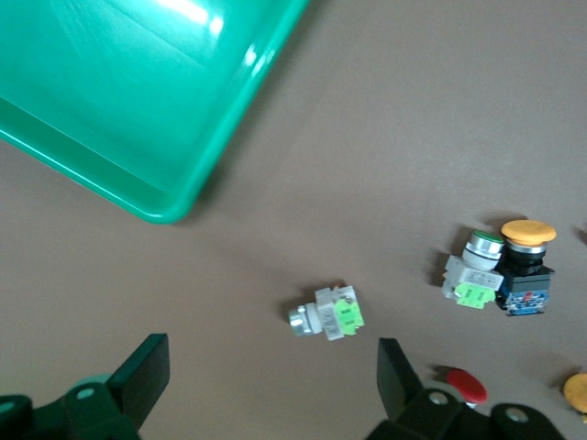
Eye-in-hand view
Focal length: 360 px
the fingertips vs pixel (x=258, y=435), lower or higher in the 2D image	higher
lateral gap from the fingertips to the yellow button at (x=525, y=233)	right: 0.198 m
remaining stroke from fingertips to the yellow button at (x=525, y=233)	0.130 m
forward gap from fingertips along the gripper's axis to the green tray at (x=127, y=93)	0.126 m
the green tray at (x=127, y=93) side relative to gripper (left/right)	left
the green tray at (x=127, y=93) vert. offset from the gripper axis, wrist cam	up: 0.154 m
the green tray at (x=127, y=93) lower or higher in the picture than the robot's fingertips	higher
